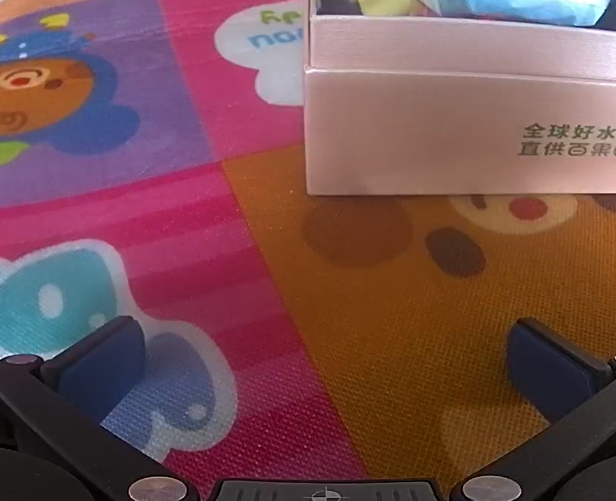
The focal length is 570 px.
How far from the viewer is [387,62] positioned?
0.550ft

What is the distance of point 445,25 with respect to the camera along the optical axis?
15.9 cm

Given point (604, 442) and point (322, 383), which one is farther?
point (322, 383)

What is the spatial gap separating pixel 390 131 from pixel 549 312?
78 mm

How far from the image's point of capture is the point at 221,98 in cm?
25.4

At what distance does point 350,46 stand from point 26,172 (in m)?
0.14

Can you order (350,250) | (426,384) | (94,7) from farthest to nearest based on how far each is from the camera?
(94,7) → (350,250) → (426,384)

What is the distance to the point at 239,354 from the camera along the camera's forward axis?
0.507 ft

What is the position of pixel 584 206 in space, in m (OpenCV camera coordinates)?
(0.104, -0.015, 0.195)

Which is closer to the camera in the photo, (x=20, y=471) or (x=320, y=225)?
(x=20, y=471)

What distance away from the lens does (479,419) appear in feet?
0.45

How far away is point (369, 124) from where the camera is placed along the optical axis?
0.18m

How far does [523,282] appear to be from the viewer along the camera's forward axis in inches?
6.73

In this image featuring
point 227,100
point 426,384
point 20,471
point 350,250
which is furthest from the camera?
point 227,100

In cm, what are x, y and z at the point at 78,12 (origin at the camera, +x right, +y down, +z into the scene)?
(-14.7, -14.7, 31.4)

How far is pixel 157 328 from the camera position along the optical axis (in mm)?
160

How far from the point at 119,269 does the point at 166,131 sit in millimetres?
82

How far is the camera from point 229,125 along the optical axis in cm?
23.9

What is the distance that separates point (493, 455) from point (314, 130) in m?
0.12

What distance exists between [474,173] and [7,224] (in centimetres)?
17.1

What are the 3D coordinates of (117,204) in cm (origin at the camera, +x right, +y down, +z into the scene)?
(-7.0, -1.6, 20.0)

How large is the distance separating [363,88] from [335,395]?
0.09 m
